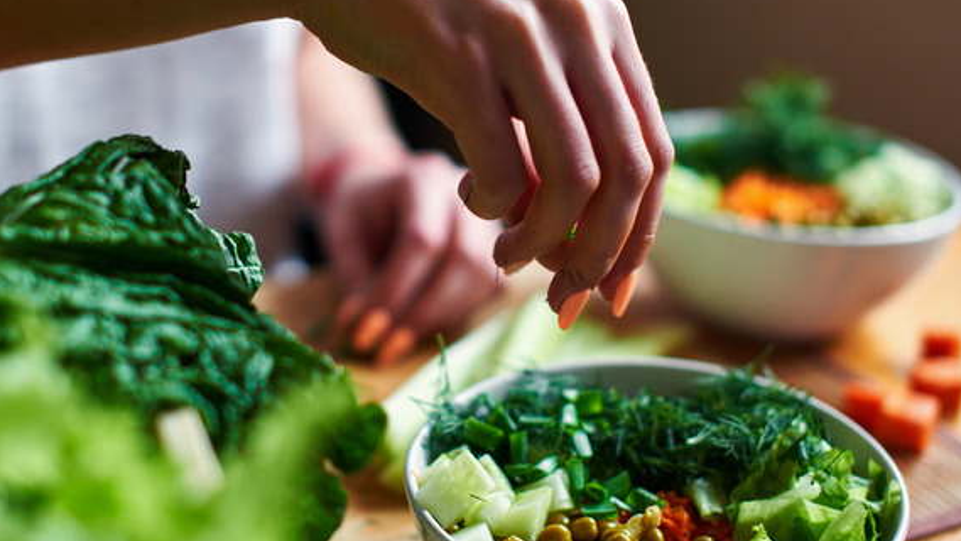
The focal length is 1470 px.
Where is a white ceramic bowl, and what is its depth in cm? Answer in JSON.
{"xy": [794, 261], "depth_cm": 72.5}
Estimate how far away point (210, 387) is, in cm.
42.0
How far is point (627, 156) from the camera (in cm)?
46.6
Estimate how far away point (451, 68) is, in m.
0.450
